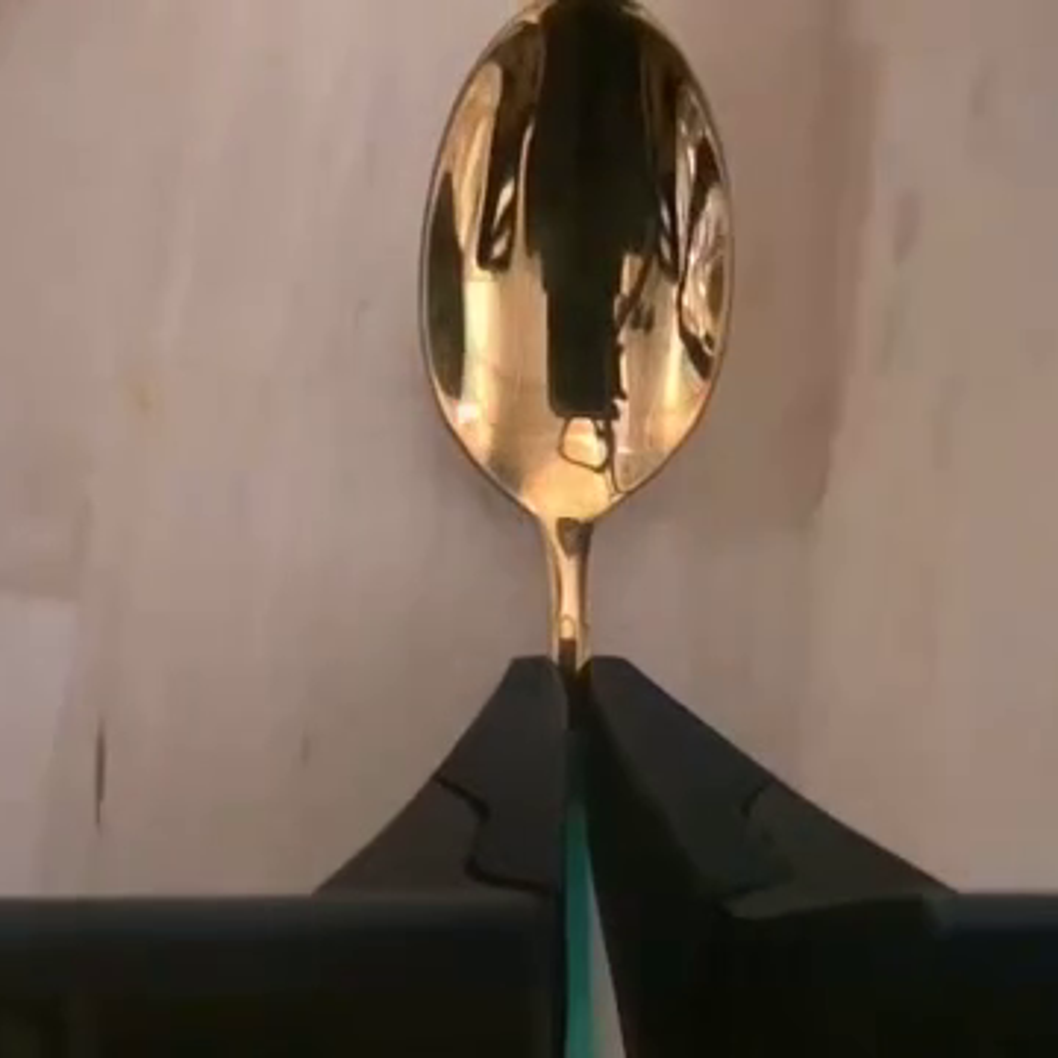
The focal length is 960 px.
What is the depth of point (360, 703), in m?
0.119
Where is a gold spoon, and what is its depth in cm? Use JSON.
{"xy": [574, 245], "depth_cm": 10.6}
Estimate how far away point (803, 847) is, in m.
0.064
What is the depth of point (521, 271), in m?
0.107
